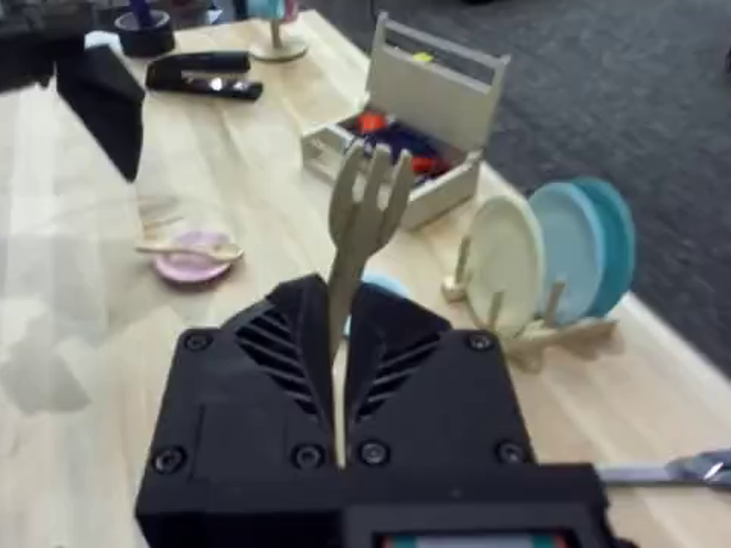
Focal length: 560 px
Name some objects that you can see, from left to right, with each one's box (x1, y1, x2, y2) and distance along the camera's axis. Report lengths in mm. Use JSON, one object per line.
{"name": "black tape roll", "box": [114, 11, 175, 58], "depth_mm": 938}
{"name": "wooden spoon", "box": [136, 241, 244, 263], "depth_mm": 572}
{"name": "black stapler", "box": [146, 52, 263, 100], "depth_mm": 847}
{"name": "pink plate", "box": [155, 231, 231, 285], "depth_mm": 551}
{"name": "wooden box", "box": [302, 14, 509, 228], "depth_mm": 600}
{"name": "wooden dish rack", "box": [442, 236, 617, 373], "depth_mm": 460}
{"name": "cream plate", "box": [466, 195, 544, 336], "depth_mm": 440}
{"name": "light blue plate", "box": [528, 183, 606, 324], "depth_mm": 418}
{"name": "light blue plate", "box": [571, 177, 637, 317], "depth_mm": 410}

